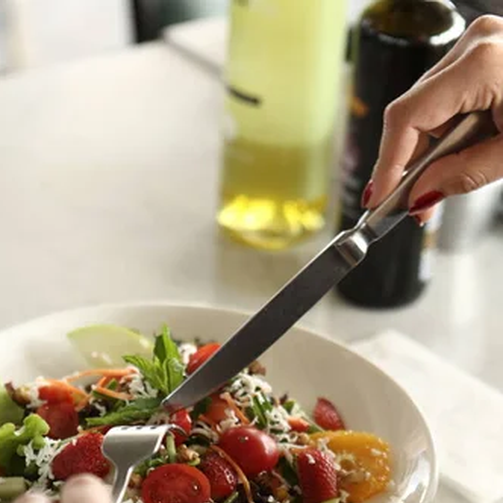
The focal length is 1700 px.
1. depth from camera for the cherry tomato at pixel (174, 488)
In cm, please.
I'd estimate 80.8 centimetres.
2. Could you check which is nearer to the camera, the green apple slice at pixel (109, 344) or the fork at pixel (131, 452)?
The fork, by the look of it.
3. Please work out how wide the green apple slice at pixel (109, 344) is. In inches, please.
Best guess: 0.9 inches.
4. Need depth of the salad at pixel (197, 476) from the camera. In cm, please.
Approximately 81.2 centimetres.
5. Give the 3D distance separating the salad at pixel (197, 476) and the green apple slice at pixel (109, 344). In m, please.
Straight line: 0.152 metres.
